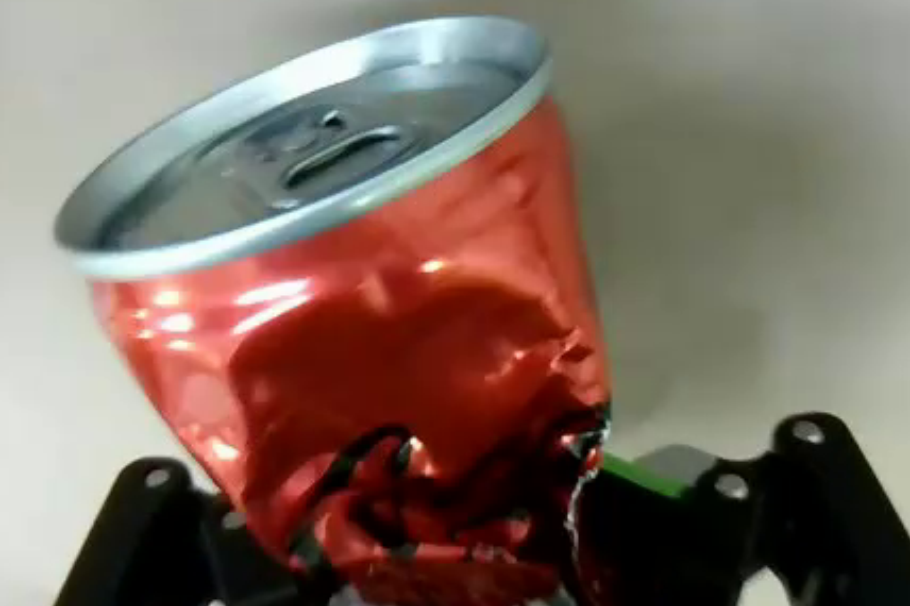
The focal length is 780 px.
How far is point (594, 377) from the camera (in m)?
0.10
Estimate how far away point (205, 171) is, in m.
0.12
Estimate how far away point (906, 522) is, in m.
0.16
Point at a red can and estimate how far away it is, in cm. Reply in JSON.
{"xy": [334, 268], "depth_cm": 8.8}
